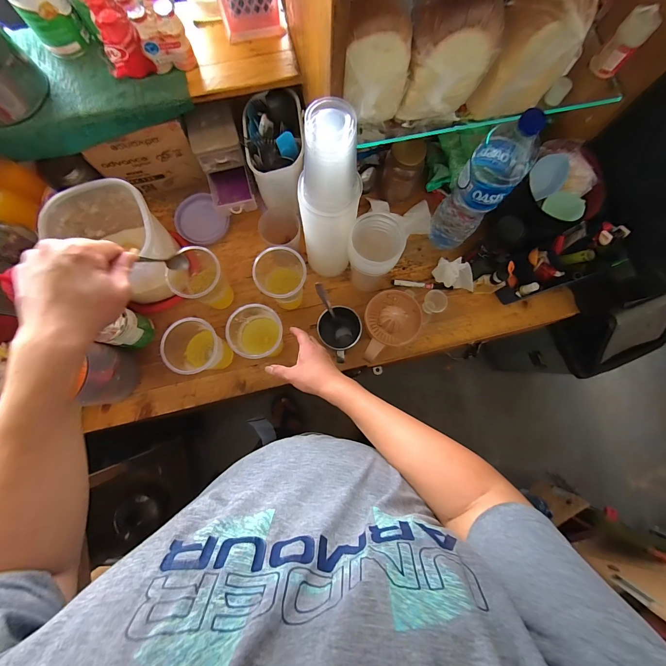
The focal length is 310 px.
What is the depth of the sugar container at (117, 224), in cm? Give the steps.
Opposite edges: (41, 208), (174, 295)
Physical span ≈ 29.0 cm
Apparent span = √((174 − 41)² + (295 − 208)²) = 159 px
Distance = focal length × physical span / apparent span = 310 × 29.0 / 159 = 56.5 cm
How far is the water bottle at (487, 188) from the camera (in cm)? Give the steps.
Opposite edges: (542, 110), (435, 245)
Physical span ≈ 31.1 cm
Apparent span = √((542 − 435)² + (245 − 110)²) = 172 px
Distance = focal length × physical span / apparent span = 310 × 31.1 / 172 = 56.1 cm
